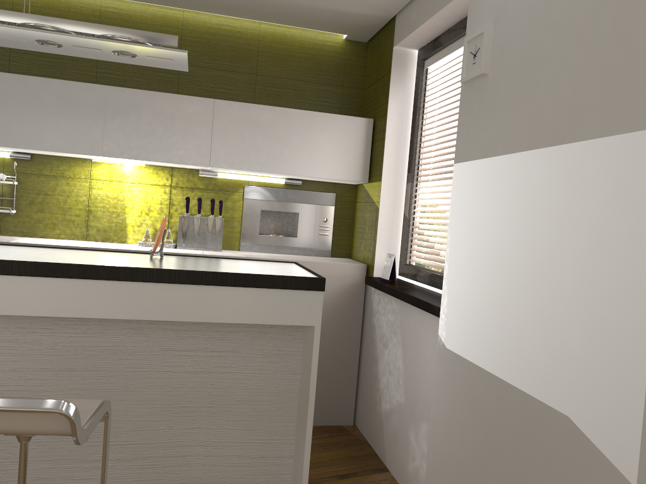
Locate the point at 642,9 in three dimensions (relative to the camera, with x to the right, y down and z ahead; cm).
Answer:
(79, -57, 138)

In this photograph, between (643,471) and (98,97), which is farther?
(98,97)

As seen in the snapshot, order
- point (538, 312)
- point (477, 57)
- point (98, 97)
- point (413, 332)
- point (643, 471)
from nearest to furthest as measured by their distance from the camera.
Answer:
1. point (643, 471)
2. point (538, 312)
3. point (477, 57)
4. point (413, 332)
5. point (98, 97)

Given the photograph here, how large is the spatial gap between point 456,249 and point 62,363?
164 centimetres

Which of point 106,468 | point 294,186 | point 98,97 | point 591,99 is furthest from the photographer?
point 294,186

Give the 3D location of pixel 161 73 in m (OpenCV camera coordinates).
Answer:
(-1.09, -1.14, 3.77)

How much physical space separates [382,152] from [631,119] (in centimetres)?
225

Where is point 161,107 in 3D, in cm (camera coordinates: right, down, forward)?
(-100, -83, 346)

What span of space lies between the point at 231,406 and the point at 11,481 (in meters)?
0.89

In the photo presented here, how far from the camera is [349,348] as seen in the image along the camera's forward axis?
370 centimetres

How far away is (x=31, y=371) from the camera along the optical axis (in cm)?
220

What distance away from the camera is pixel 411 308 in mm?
2970

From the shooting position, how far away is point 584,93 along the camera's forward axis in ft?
5.16

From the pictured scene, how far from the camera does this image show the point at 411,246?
3.53 m

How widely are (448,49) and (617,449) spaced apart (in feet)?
7.85

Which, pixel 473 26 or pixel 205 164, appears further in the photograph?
pixel 205 164

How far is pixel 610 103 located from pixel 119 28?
1.84m

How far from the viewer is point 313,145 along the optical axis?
145 inches

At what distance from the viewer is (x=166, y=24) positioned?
3755 mm

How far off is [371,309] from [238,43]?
2037 mm

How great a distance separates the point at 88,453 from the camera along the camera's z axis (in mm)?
2271

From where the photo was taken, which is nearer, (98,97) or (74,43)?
(74,43)

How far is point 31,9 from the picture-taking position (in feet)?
11.7
